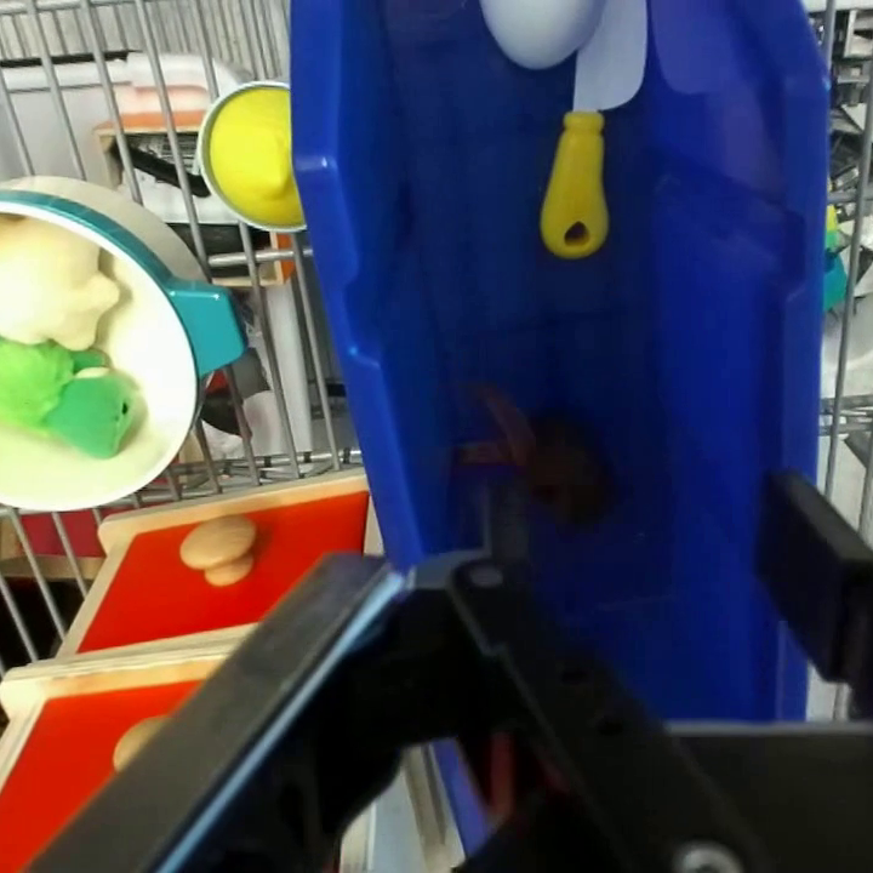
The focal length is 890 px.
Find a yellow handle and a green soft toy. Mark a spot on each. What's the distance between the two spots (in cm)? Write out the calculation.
Yellow handle: at (575, 216), depth ≈ 34.7 cm
Green soft toy: at (41, 392), depth ≈ 36.0 cm
Gap across the image ≈ 22.5 cm
Depth gap = 36.0 − 34.7 = 1.3 cm
Straight-line distance = √(gap across the image² + depth gap²) = √(22.5² + 1.3²) = 22.5 cm
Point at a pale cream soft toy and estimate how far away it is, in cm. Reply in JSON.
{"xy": [26, 264], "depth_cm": 34.4}
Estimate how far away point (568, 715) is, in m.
0.087
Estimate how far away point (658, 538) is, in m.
0.431
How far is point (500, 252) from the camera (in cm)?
36.5
